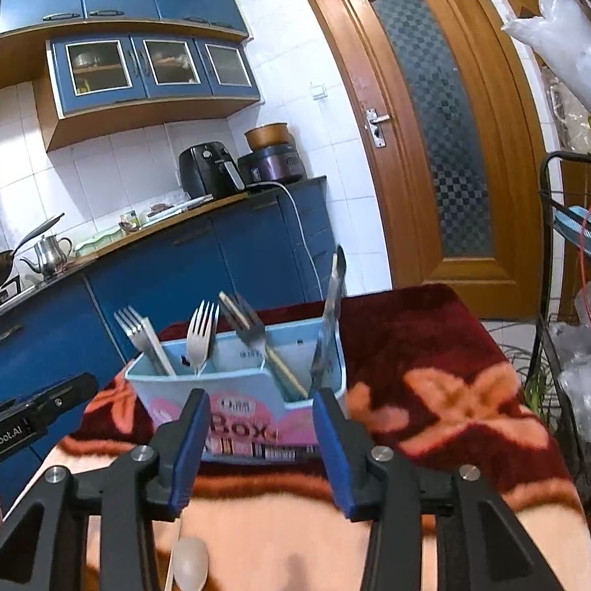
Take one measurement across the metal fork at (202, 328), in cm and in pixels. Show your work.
True span: about 6.4 cm
Opposite edges: (192, 364), (210, 302)
Span in pixels = sqrt((210 - 192)^2 + (364 - 302)^2) = 65 px
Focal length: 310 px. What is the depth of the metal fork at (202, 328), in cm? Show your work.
Distance from the camera = focal length * true span / span in pixels = 310 * 6.4 / 65 = 30.5 cm
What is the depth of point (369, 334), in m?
0.39
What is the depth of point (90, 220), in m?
1.12
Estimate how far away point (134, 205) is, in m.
1.26
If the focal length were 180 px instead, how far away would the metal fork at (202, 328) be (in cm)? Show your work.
Distance from the camera = focal length * true span / span in pixels = 180 * 6.4 / 65 = 17.7 cm
